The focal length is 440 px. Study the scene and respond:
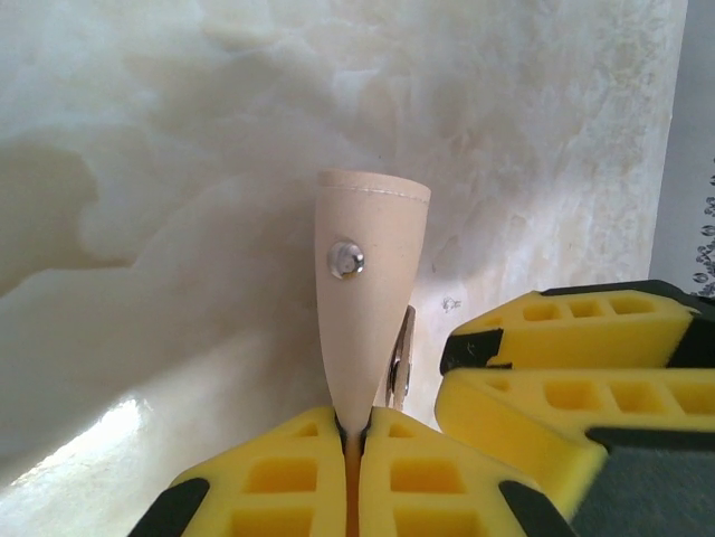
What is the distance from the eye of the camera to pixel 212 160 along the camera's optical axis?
0.105m

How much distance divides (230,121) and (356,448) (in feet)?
0.261

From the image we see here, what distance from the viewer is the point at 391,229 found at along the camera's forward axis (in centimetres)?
8.0

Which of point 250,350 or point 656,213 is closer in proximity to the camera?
point 250,350

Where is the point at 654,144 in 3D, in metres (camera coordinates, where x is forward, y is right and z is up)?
(0.430, 0.301, 0.126)

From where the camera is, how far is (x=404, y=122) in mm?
153

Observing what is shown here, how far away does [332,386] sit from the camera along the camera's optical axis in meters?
0.085

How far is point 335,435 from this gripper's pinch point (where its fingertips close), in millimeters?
18

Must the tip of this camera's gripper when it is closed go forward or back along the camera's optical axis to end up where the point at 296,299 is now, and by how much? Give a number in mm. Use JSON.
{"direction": "forward", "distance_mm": 37}

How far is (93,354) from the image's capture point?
3.65 inches

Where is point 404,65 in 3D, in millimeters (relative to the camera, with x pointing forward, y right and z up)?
(148, 19, 70)

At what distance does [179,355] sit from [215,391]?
0.051 ft

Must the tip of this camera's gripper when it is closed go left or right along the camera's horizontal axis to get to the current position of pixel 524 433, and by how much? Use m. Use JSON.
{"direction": "right", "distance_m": 0.035}

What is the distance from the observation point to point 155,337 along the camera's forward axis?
10.2 centimetres

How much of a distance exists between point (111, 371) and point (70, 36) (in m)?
0.067

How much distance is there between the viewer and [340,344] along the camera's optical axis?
82mm

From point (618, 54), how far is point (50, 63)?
35.5 cm

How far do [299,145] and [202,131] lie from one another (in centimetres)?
2.9

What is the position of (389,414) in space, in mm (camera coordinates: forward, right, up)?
(86, 8, -28)

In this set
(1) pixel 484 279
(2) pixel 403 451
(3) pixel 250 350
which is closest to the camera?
(2) pixel 403 451

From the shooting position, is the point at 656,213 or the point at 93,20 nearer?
the point at 93,20

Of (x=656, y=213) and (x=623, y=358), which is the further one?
(x=656, y=213)

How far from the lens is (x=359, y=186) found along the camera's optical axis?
0.078 metres

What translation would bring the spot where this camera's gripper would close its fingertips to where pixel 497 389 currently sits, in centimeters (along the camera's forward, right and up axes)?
(0.7, 3.3, 0.7)

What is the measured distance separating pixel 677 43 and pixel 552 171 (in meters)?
0.320

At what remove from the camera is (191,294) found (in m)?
0.107

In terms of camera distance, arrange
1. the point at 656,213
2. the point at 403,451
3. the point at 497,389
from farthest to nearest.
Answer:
the point at 656,213 > the point at 497,389 > the point at 403,451
